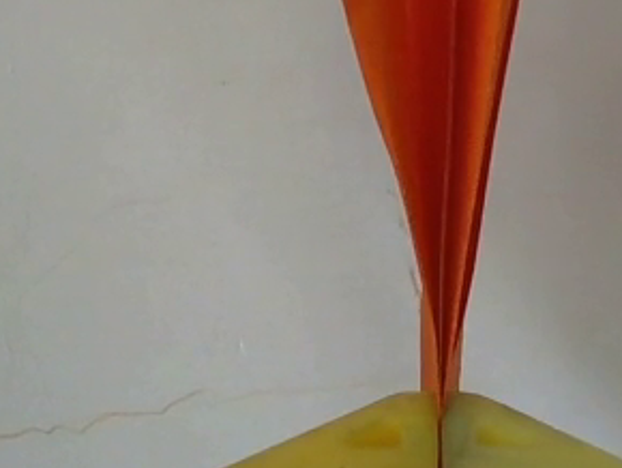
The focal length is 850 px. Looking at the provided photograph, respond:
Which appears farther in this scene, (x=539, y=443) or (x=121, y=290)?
(x=121, y=290)

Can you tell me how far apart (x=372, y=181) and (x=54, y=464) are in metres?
0.15

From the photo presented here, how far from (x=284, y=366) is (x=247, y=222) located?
4.5 centimetres

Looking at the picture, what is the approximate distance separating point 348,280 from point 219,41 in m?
0.09

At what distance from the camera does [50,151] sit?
0.30m

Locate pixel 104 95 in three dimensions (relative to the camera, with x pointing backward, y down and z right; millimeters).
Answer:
(-288, -46, -68)

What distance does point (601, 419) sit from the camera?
0.23 m

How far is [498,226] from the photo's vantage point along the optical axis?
235 millimetres

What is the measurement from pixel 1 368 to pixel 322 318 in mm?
122

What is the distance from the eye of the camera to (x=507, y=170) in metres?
0.23

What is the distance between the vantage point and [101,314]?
29.2 cm

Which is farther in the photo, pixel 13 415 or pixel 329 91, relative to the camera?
pixel 13 415

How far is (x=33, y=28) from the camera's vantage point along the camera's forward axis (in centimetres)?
29.9

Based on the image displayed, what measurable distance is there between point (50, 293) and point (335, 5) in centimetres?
13.7

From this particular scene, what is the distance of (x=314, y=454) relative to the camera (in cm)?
8.0

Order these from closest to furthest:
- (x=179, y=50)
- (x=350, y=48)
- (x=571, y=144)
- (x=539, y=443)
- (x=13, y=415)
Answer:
(x=539, y=443) → (x=571, y=144) → (x=350, y=48) → (x=179, y=50) → (x=13, y=415)

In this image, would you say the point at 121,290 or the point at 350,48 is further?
the point at 121,290

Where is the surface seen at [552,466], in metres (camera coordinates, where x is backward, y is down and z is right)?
(-0.075, 0.020, 0.021)

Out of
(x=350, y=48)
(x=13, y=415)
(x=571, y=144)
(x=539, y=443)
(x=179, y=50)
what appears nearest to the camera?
(x=539, y=443)

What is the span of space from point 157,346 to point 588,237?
141mm

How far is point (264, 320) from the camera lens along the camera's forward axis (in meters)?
0.27

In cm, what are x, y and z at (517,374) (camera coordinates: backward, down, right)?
(-23.5, 3.9, 5.8)

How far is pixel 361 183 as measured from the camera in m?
0.25
